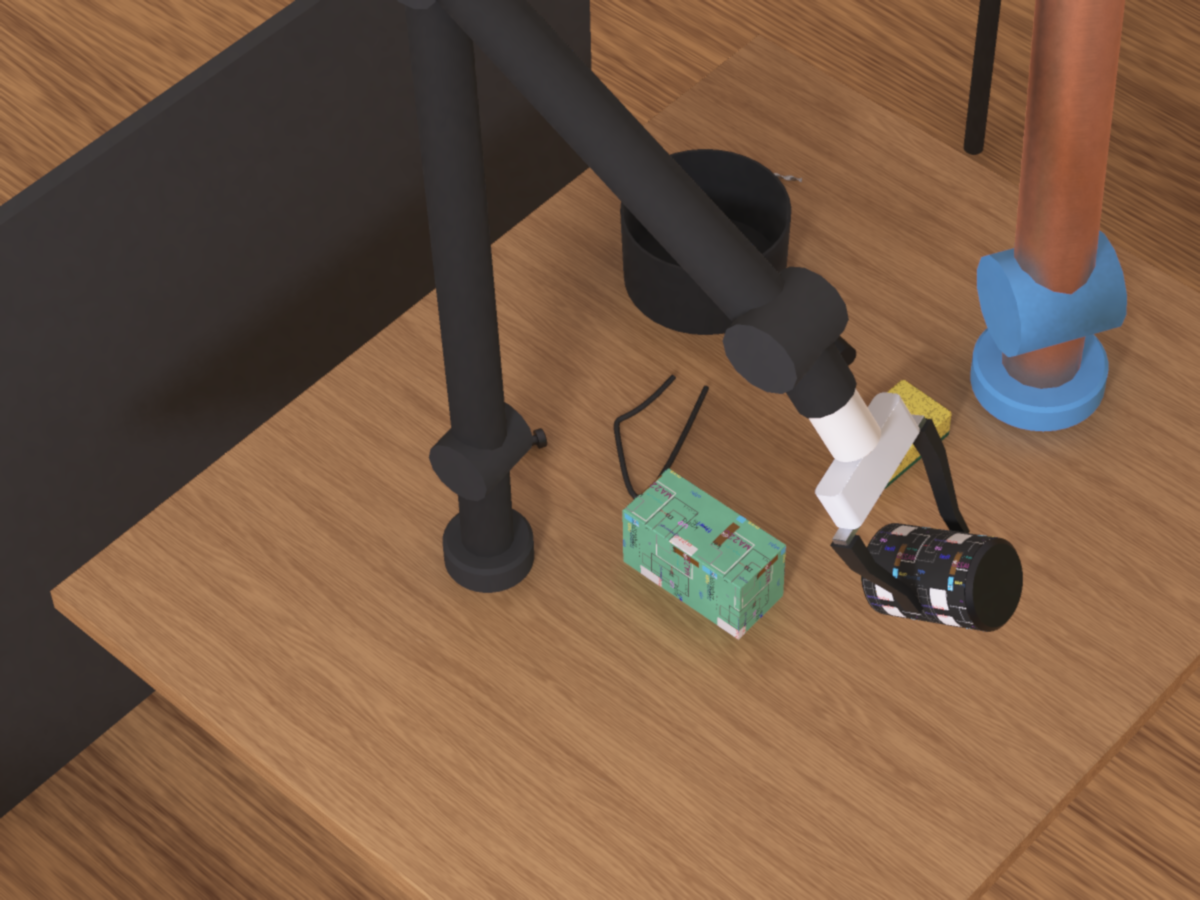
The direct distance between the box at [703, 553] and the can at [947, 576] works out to 0.41 m.
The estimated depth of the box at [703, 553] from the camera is 2.61 m.
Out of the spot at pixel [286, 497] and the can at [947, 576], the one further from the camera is the spot at pixel [286, 497].
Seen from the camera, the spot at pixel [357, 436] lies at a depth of 2.80 m.
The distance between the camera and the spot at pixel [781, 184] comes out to 2.88 m.
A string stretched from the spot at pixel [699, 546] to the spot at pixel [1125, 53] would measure 1.78 m.
